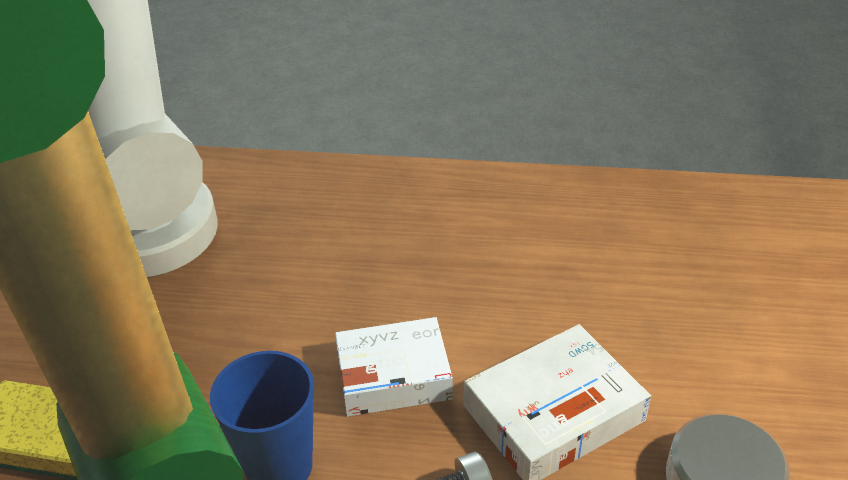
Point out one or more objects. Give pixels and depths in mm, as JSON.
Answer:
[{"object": "box", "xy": [555, 403], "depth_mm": 712}]

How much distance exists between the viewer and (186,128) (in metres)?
2.42

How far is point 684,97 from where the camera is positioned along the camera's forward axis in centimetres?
247.3

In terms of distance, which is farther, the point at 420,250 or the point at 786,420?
the point at 420,250

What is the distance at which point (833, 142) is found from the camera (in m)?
2.30

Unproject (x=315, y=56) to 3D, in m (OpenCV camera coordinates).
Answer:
(-0.322, -0.545, 2.686)

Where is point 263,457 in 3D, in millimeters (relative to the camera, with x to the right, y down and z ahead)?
(-115, 156, 650)

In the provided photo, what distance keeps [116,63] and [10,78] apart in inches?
18.50

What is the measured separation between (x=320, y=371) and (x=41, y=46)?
50.8cm

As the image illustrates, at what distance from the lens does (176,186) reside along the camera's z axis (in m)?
0.84

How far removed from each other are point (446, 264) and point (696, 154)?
1.56 m

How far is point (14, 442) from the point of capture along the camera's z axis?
2.310 feet

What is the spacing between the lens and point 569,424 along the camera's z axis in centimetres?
69.6

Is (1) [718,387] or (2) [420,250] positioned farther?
(2) [420,250]

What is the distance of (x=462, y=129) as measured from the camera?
93.94 inches

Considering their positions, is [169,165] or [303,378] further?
[169,165]

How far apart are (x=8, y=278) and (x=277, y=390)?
33.1 centimetres

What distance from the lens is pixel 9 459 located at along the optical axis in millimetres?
706
